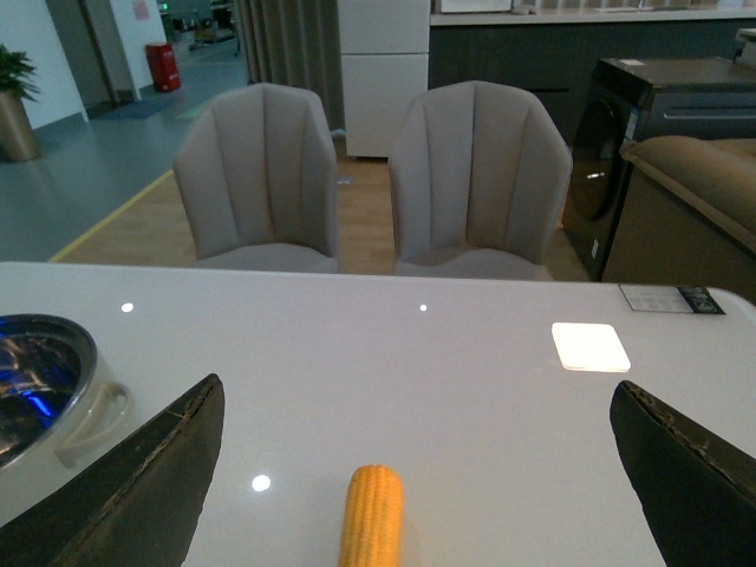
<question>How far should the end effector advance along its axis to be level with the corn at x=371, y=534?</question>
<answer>144 mm</answer>
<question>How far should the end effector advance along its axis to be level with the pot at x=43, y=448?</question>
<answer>168 mm</answer>
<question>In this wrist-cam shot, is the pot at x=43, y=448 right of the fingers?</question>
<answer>no</answer>
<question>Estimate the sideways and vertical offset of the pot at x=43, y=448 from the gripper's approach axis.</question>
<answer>263 mm to the left; 212 mm down</answer>
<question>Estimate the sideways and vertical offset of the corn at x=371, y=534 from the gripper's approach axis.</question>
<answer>14 mm to the left; 279 mm down</answer>
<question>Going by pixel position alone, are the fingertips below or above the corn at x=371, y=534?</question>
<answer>above</answer>
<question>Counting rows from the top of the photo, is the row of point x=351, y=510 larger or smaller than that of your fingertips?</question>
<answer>larger</answer>
